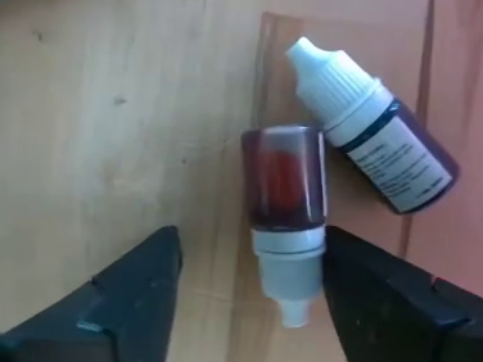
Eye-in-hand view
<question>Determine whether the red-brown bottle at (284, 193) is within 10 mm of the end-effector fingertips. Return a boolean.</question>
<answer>false</answer>
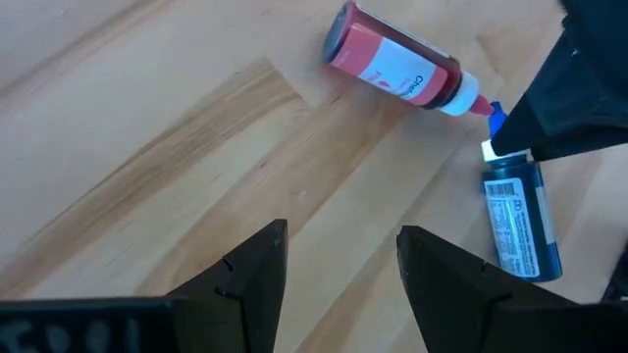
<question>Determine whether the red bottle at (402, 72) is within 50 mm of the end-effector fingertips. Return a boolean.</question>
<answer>false</answer>
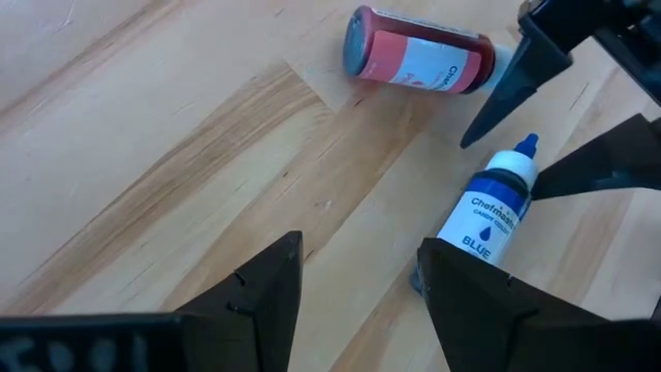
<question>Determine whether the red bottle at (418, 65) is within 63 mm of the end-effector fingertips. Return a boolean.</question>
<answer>false</answer>
